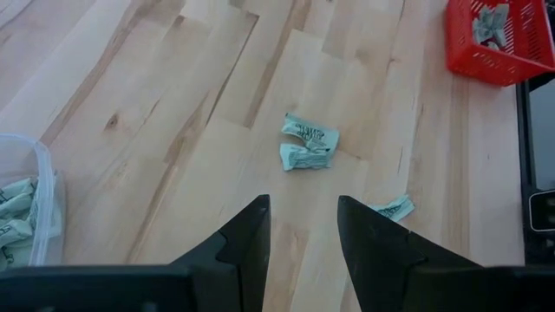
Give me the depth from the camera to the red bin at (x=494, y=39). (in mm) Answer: 392
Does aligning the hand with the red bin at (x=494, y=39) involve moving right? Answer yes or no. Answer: Yes
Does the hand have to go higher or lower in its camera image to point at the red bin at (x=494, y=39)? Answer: up
